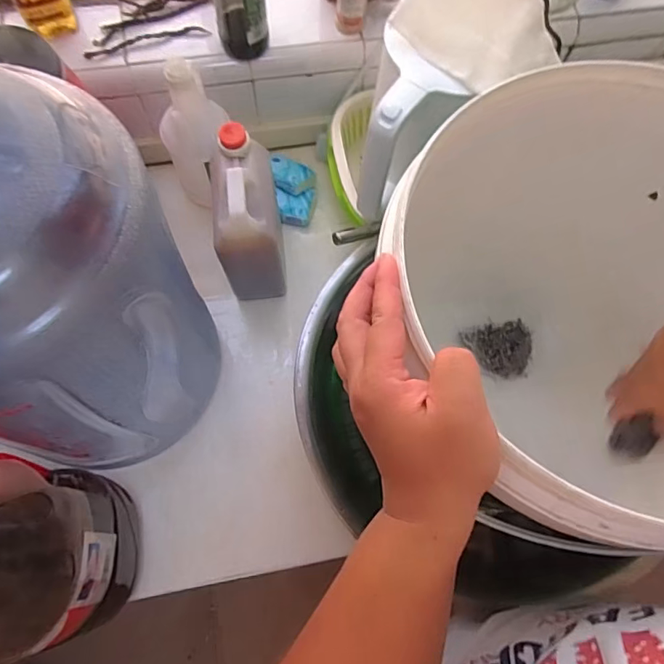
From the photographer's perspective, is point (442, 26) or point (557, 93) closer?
point (557, 93)

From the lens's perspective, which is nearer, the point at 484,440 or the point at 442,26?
the point at 484,440

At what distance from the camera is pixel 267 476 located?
0.602 meters

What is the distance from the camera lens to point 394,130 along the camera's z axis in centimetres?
47.0

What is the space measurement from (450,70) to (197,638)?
1.321 meters

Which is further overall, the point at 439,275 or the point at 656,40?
the point at 656,40

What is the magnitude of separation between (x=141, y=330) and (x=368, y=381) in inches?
8.28

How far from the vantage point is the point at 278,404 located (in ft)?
2.070

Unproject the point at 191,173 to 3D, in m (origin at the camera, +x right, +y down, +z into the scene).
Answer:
(-0.188, -0.211, 0.665)

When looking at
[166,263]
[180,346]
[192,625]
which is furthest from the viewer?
[192,625]

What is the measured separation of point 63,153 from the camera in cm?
31.9

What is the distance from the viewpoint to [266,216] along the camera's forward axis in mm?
547

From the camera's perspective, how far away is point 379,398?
9.78 inches

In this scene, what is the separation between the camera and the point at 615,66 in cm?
33.8

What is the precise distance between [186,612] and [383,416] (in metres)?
1.223

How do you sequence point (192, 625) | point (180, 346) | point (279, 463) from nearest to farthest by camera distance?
point (180, 346) < point (279, 463) < point (192, 625)

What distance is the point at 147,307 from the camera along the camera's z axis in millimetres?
376

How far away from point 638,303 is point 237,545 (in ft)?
1.715

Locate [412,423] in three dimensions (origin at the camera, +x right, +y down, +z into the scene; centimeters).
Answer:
(3.9, 4.4, 24.0)

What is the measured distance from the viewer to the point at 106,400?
40.2 cm

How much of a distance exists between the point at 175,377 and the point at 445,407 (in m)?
0.327

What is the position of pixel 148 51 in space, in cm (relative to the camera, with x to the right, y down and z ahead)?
(-23.9, -36.5, 65.0)

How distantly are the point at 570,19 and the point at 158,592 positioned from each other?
2.952ft
